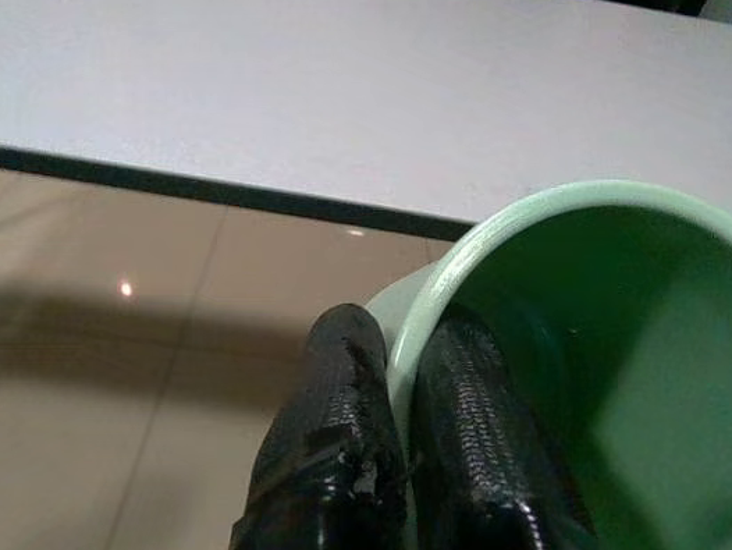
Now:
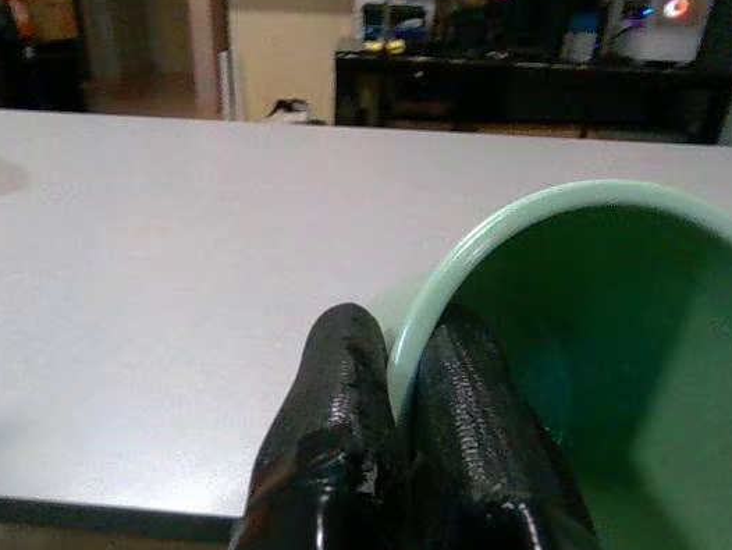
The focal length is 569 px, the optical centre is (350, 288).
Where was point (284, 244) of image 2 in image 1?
[295, 39]
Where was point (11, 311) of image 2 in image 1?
[68, 57]
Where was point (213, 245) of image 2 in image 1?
[232, 32]
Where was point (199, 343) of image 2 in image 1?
[237, 98]
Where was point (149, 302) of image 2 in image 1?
[187, 67]
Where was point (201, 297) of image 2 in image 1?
[230, 68]
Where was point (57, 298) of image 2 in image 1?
[105, 53]
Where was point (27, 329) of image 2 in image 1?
[87, 72]
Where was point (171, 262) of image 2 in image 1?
[198, 40]
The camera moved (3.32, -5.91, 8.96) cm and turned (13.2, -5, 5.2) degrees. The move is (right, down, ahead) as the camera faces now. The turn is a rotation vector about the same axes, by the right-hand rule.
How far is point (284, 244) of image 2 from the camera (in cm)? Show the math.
Same point in image 1: (295, 39)
Lens distortion: small
With the camera's turn undone = (295, 39) rotated by (-13.2, 5, -5.2) degrees = (332, 187)
Disparity in y = 187 - 244 = -57 px
Pixels from centre = 187 - 288 = -101 px
Depth = (focal length * move down - pixels from centre * move ahead) / disparity = (569 * (-5.91) - (-101) * 8.96) / (-57) = (-3362.79 - (-904.96)) / (-57) = -2457.83 / (-57) = 43.1 cm
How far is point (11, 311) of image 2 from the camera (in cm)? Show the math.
Same point in image 1: (68, 57)
Lens distortion: small
With the camera's turn undone = (68, 57) rotated by (-13.2, 5, -5.2) degrees = (129, 226)
Disparity in x = 129 - 11 = 118 px
Pixels from centre = 129 - 350 = -221 px
Depth = (focal length * move right - pixels from centre * move ahead) / disparity = (569 * 3.32 - (-221) * 8.96) / 118 = (1889.08 - (-1980.16)) / 118 = 3869.24 / 118 = 32.8 cm
